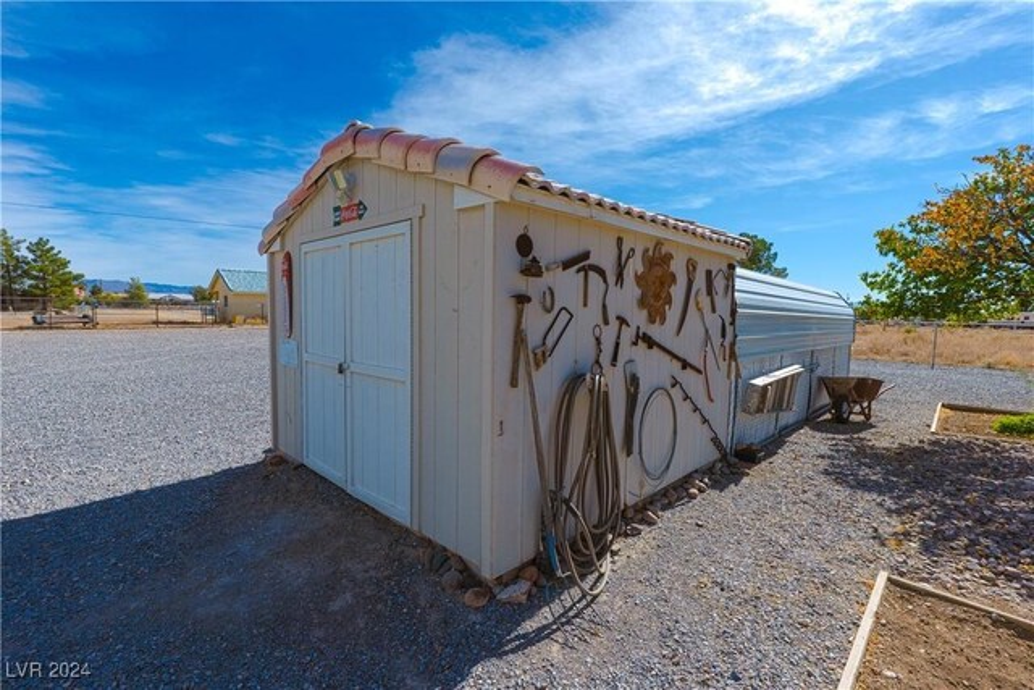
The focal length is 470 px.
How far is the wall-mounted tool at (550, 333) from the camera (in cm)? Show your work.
Opposite edges: (568, 309), (535, 366)
Real size across the line of sight ≈ 41.4 cm
Size in pixels = √((568 − 535)² + (366 − 309)²) = 66 px
Depth = focal length × real size / size in pixels = 470 × 41.4 / 66 = 294.8 cm
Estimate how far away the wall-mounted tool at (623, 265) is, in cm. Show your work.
Opposite edges: (622, 237), (620, 288)
Real size across the line of sight ≈ 36.9 cm
Size in pixels = √((622 − 620)² + (288 − 237)²) = 51 px
Depth = focal length × real size / size in pixels = 470 × 36.9 / 51 = 340.1 cm
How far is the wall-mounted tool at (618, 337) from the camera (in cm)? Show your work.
Opposite edges: (621, 315), (615, 366)
Real size across the line of sight ≈ 38.1 cm
Size in pixels = √((621 − 615)² + (366 − 315)²) = 51 px
Depth = focal length × real size / size in pixels = 470 × 38.1 / 51 = 351.1 cm
